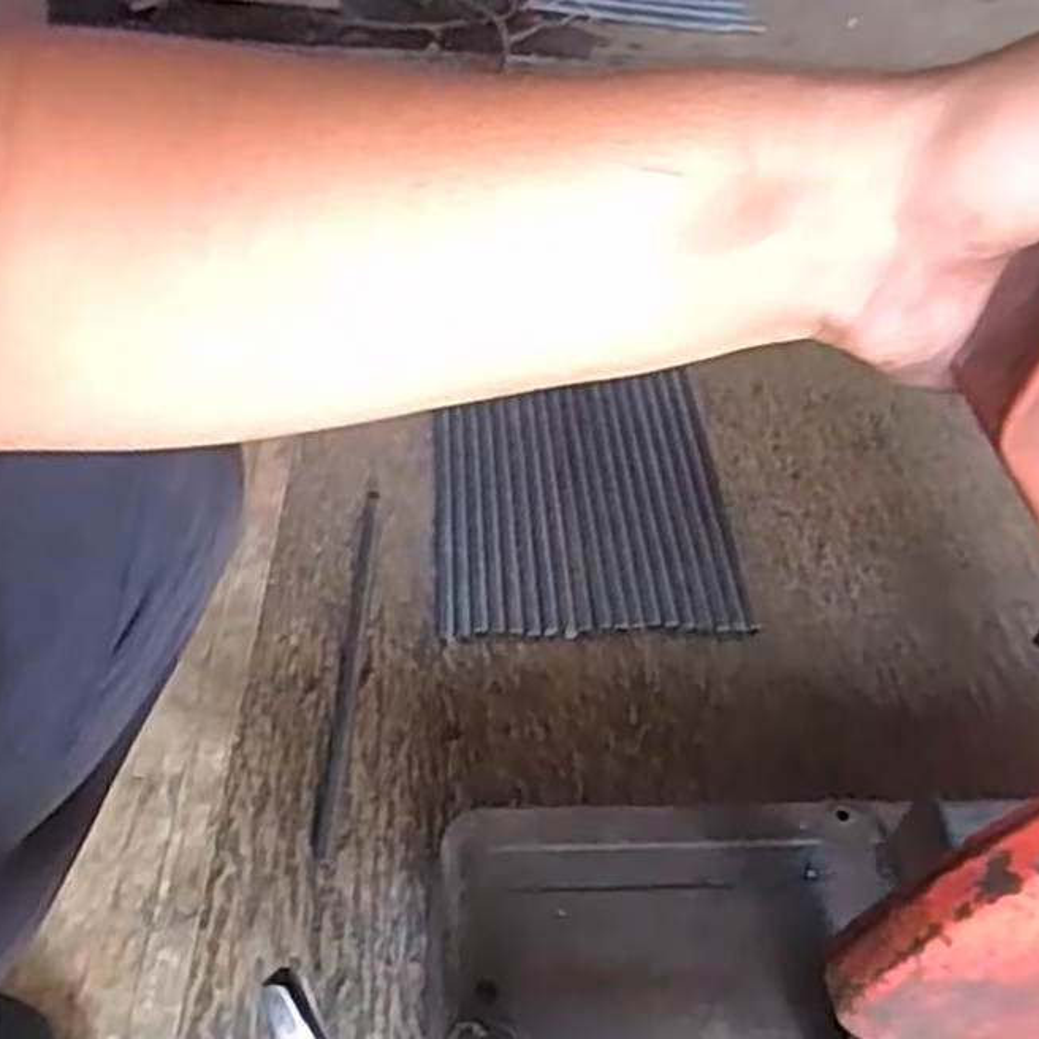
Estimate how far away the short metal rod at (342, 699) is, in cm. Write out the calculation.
Edge pixels: (377, 492), (318, 863)
Physical size ≈ 25.4 cm
Size in the image = √((377 − 318)² + (863 − 492)²) = 376 px
Focal length ≈ 1150 px
Depth = focal length × physical size / size in the image = 1150 × 25.4 / 376 = 77.7 cm
